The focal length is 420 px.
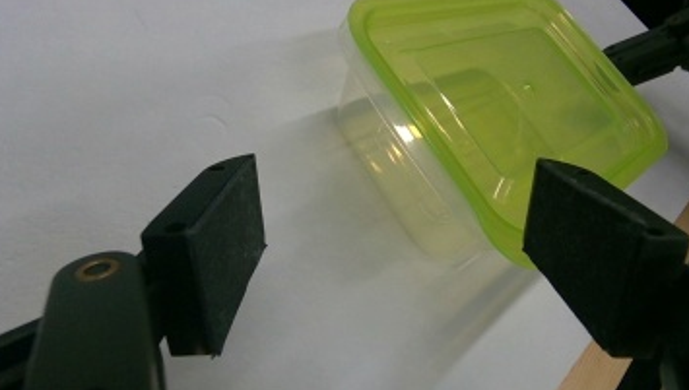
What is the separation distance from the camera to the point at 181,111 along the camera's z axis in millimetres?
160

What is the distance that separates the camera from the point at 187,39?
0.18m

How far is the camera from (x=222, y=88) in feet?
0.57

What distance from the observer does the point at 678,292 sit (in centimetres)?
7.1

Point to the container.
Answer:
(499, 109)

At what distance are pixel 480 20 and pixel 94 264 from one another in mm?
188

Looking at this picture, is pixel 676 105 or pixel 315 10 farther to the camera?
pixel 676 105

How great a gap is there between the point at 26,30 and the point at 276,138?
9.2 cm

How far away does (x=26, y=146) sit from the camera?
0.436 ft

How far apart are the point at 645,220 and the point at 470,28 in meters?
0.14

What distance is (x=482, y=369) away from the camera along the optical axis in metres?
0.16

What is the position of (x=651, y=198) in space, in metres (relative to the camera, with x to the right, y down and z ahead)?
(0.204, 0.003, 0.267)

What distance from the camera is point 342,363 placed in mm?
137

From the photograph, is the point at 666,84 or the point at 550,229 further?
the point at 666,84

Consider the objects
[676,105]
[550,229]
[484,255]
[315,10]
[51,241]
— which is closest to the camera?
[550,229]

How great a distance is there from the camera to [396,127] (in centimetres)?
14.6

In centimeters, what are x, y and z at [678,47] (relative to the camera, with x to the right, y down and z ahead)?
(19.7, -8.7, 23.6)

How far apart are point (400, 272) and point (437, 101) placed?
0.220ft
